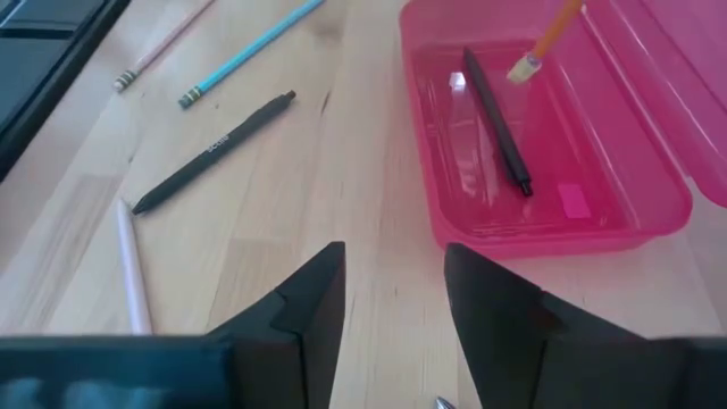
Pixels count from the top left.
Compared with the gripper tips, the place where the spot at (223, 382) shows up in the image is lower.
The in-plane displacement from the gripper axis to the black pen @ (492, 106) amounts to 8.5 centimeters right and 2.7 centimeters up.
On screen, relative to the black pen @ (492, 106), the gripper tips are lower.
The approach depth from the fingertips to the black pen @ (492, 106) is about 18.5 centimeters.
